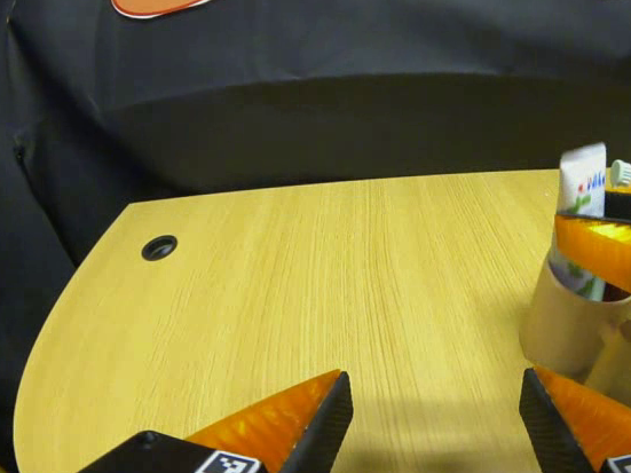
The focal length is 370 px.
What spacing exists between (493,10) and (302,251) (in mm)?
434

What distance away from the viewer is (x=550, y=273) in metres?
0.210

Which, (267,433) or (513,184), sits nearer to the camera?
(267,433)

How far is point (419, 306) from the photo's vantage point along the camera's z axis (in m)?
0.337

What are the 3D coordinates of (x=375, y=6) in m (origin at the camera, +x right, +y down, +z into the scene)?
(0.047, -0.332, 0.381)

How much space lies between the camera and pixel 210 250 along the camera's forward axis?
0.468 metres

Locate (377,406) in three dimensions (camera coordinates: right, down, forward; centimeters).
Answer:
(3.8, 15.0, 25.6)

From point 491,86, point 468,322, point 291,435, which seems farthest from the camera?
point 491,86

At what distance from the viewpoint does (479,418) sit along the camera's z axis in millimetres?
223

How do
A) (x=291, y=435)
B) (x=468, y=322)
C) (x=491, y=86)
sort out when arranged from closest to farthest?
(x=291, y=435), (x=468, y=322), (x=491, y=86)

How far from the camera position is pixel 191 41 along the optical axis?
0.417 meters

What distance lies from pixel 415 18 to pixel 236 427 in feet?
1.634

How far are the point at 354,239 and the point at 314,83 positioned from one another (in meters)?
0.240

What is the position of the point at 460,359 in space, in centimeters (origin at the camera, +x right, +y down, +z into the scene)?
(11.6, 12.0, 27.6)

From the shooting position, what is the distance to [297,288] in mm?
389

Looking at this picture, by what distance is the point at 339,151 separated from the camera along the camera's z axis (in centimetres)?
52.2

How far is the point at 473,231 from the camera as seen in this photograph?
0.420m

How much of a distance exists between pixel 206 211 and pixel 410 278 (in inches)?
13.14

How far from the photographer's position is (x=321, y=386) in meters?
0.142

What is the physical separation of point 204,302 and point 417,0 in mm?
484

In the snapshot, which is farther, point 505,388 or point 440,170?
point 440,170

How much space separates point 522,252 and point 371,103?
298mm

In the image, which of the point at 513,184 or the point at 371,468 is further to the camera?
the point at 513,184
